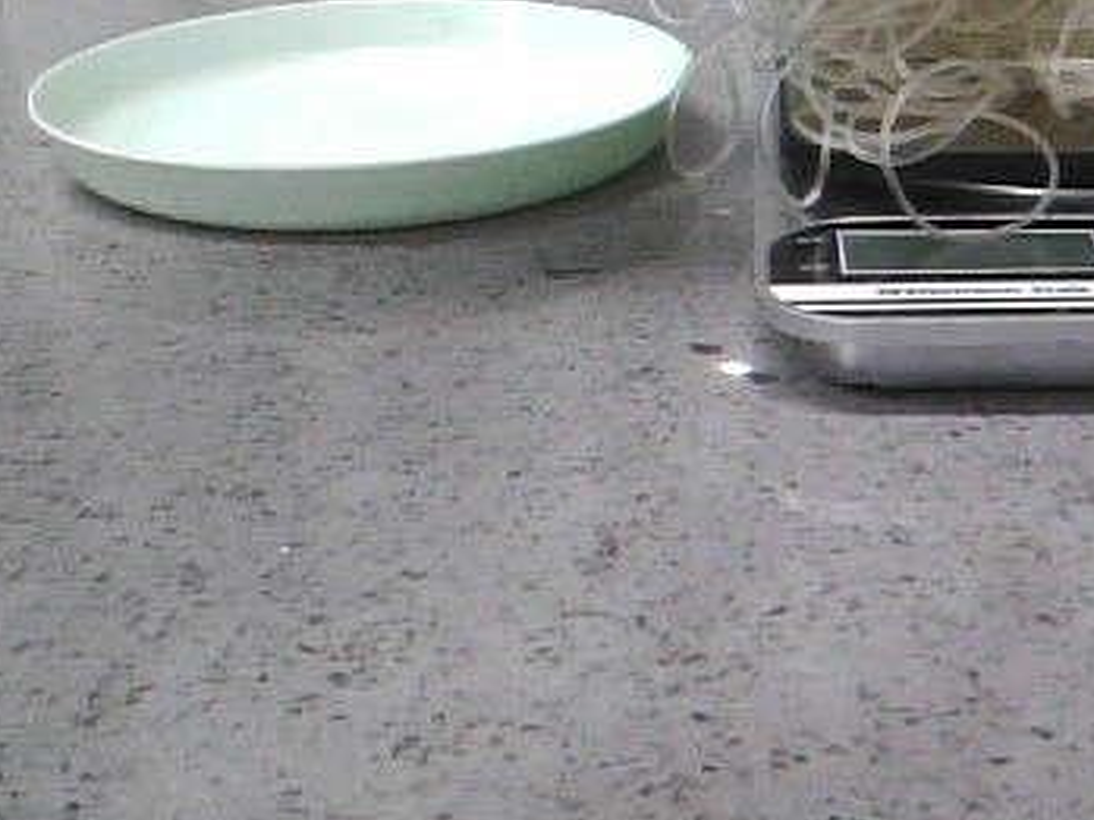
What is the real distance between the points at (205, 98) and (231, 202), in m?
0.14
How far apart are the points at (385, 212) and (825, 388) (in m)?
0.13
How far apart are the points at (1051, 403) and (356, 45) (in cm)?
32.2
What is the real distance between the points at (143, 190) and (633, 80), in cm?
16.6
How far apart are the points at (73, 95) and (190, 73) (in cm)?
5.0
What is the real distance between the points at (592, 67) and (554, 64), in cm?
1.7
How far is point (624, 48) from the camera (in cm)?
50.1
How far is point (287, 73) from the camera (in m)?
0.52
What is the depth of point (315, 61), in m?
0.52
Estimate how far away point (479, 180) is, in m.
0.38
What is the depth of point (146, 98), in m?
0.48
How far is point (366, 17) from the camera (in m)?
0.53
